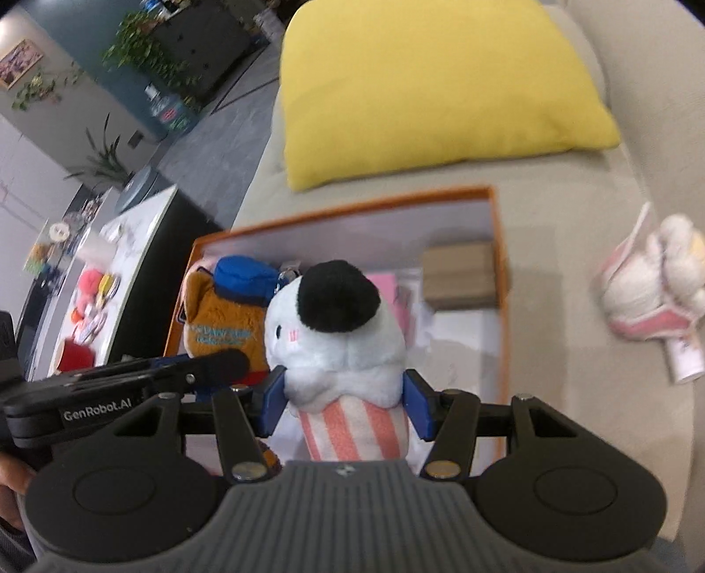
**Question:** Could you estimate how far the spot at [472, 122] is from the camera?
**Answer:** It's 30.2cm away.

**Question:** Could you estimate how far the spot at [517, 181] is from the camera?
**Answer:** It's 32.5cm away.

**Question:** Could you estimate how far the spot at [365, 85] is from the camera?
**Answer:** It's 34.6cm away.

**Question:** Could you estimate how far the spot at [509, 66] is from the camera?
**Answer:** It's 25.6cm away.

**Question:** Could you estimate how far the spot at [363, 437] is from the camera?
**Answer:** It's 11.7cm away.

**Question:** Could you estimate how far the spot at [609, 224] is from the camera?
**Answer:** It's 26.1cm away.

